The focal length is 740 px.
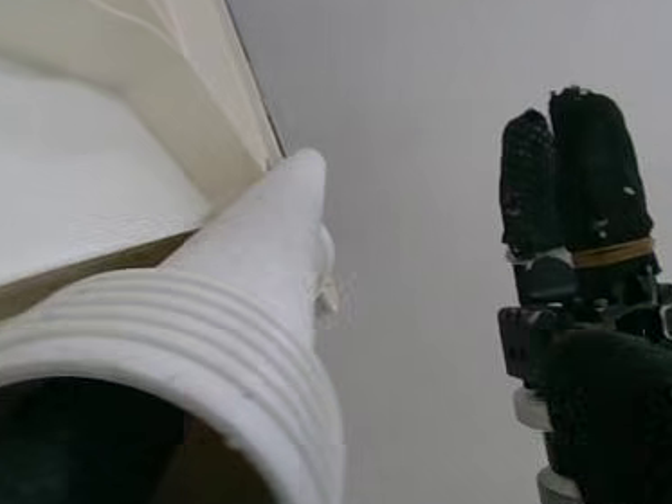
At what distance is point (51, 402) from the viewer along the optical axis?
6.2 centimetres

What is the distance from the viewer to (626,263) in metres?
0.281

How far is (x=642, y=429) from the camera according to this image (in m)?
0.076

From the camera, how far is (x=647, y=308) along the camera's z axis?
0.276 m

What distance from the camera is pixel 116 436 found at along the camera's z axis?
6.3cm

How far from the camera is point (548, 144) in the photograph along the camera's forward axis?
0.990ft

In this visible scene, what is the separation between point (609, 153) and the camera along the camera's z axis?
0.290 m

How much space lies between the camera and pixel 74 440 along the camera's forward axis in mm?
60
